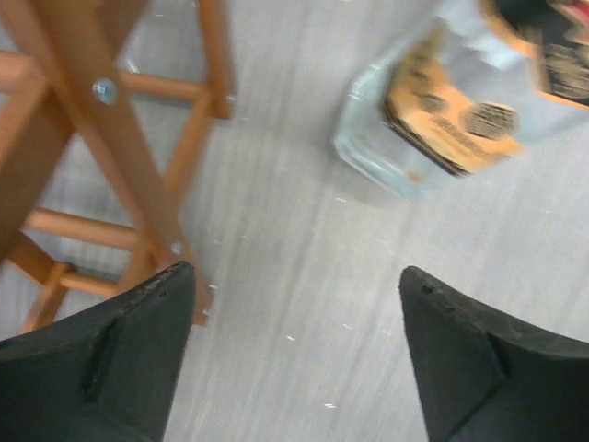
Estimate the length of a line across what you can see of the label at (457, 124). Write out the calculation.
Actual size ≈ 6.1 cm
Edge pixels: (402, 60), (491, 163)
Apparent size = sqrt((491 - 402)^2 + (163 - 60)^2) = 136 px
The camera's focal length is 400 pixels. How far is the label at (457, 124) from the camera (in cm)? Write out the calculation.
Depth = focal length * actual size / apparent size = 400 * 6.1 / 136 = 17.9 cm
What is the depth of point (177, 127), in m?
0.27
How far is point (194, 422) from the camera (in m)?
0.34
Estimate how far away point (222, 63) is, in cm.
21.9
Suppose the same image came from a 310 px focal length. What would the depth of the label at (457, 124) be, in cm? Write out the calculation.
Depth = focal length * actual size / apparent size = 310 * 6.1 / 136 = 13.9 cm
